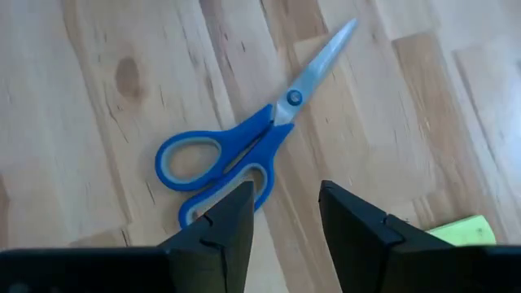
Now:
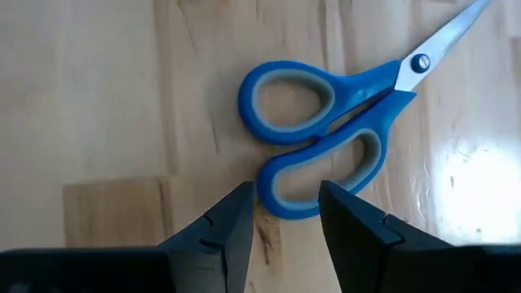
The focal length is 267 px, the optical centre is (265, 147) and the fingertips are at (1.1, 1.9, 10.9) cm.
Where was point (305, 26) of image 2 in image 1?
[198, 100]
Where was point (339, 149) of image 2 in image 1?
[233, 183]
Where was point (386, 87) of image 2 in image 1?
[265, 126]
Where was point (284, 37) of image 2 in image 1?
[184, 114]
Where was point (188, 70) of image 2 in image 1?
[125, 155]
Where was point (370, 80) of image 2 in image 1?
[251, 126]
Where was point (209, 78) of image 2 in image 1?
[139, 157]
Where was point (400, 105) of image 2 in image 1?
[281, 137]
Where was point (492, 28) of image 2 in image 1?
[368, 41]
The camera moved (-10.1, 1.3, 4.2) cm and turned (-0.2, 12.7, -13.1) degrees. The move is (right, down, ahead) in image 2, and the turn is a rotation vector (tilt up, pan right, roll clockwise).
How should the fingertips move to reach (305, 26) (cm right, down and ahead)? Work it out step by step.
In image 1: (198, 100)
Lens distortion: small
Corrected for the turn = (198, 100) rotated by (0.2, -12.7, 13.1) degrees = (145, 73)
Disparity in x = 145 − 305 = -160 px
Pixels from centre = 145 − 265 = -120 px
Depth = (focal length × move right − pixels from centre × move ahead) ÷ disparity = (267 × (-10.1) − (-120) × 4.2) ÷ (-160) = (-2696.7 − (-504)) ÷ (-160) = -2192.7 ÷ (-160) = 13.7 cm
Right of the camera = (x − centre x) × depth ÷ focal length = (305 − 265) × 13.7 ÷ 267 = 2.1 cm
Down from the camera = (y − centre y) × depth ÷ focal length = (26 − 147) × 13.7 ÷ 267 = -6.2 cm
From the fingertips = (right, down, depth) − fingertips = (2.1, -6.2, 13.7) − (1.1, 1.9, 10.9) = (1.0, -8.1, 2.8) cm
Between the fingers? no
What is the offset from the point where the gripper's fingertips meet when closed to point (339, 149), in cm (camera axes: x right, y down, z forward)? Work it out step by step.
In image 1: (233, 183)
Lens distortion: small
Corrected for the turn = (233, 183) rotated by (0.2, -12.7, 13.1) degrees = (163, 168)
Disparity in x = 163 − 339 = -176 px
Pixels from centre = 163 − 265 = -102 px
Depth = (focal length × move right − pixels from centre × move ahead) ÷ disparity = (267 × (-10.1) − (-102) × 4.2) ÷ (-176) = (-2696.7 − (-428.4)) ÷ (-176) = -2268.3 ÷ (-176) = 12.9 cm
Right of the camera = (x − centre x) × depth ÷ focal length = (339 − 265) × 12.9 ÷ 267 = 3.6 cm
Down from the camera = (y − centre y) × depth ÷ focal length = (149 − 147) × 12.9 ÷ 267 = 0.1 cm
From the fingertips = (right, down, depth) − fingertips = (3.6, 0.1, 12.9) − (1.1, 1.9, 10.9) = (2.5, -1.8, 2.0) cm
Between the fingers? no
